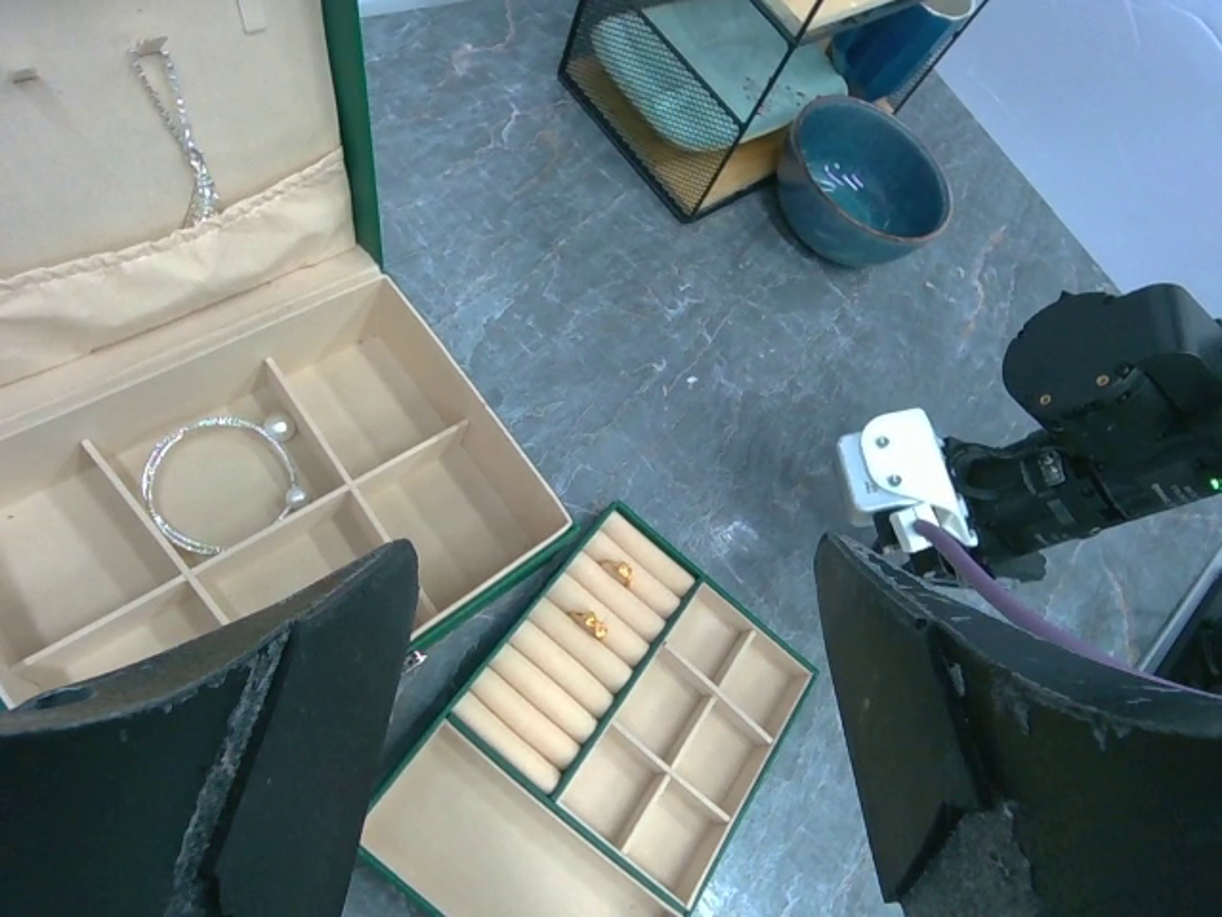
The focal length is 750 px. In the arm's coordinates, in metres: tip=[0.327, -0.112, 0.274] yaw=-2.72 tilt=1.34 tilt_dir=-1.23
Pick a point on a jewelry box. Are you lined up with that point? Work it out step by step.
Jewelry box: at (587, 774)
Where the gripper would land if lowered vertically: (464, 711)
Gap right in the picture ≈ 0.066 m
Gap up in the picture ≈ -0.027 m
Picture right, in the arm's axes = (cos(yaw), sin(yaw)) = (cos(-2.72), sin(-2.72)) = (-0.912, -0.409)
Picture up, in the arm's axes = (-sin(yaw), cos(yaw)) = (0.409, -0.912)
Move = gap right * picture right + gap up * picture up = 0.066 * (-0.912, -0.409) + (-0.027) * (0.409, -0.912) = (-0.071, -0.002) m
Target = tip + move = (0.327, -0.112) + (-0.071, -0.002) = (0.256, -0.114) m
Distance to move = sqrt((-0.071)^2 + (-0.002)^2) = 0.071 m
Lined up (within 0.02 m)? 0.071 >= 0.02, so no
